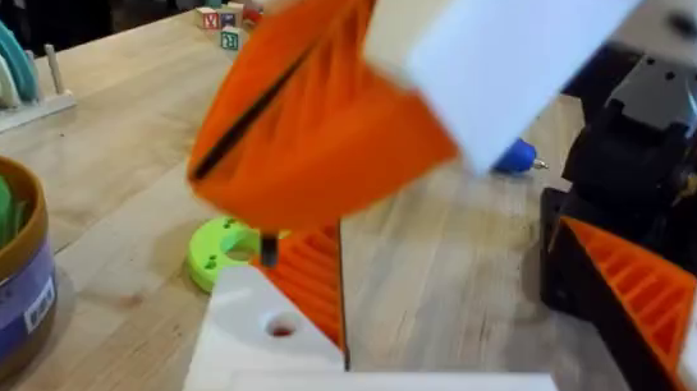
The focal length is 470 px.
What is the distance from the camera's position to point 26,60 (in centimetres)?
48.9

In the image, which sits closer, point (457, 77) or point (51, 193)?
point (457, 77)

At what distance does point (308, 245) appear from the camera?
107 mm

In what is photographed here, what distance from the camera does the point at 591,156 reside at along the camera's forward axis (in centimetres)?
40.2

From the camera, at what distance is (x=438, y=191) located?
1.762 ft

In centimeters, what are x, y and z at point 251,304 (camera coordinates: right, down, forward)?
(-1.9, 2.1, 8.8)

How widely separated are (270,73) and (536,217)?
0.451m

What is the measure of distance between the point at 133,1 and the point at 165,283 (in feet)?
8.045

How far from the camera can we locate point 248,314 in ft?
0.281

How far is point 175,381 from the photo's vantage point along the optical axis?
29.5 centimetres

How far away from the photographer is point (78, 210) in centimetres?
41.2

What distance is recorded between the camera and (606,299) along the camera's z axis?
0.349ft

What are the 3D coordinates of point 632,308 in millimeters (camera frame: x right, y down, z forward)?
(60, 24, 98)

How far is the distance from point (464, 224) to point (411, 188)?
0.076 metres

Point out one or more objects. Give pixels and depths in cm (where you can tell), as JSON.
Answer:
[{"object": "small dark screw", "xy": [267, 247]}, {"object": "blue screwdriver", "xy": [518, 159], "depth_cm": 57.6}, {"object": "lime-green disc", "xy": [224, 249], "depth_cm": 39.1}]

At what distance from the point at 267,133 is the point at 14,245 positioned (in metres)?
0.193

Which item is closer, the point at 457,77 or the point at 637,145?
the point at 457,77

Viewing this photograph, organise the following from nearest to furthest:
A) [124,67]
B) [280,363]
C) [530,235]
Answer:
[280,363] → [530,235] → [124,67]
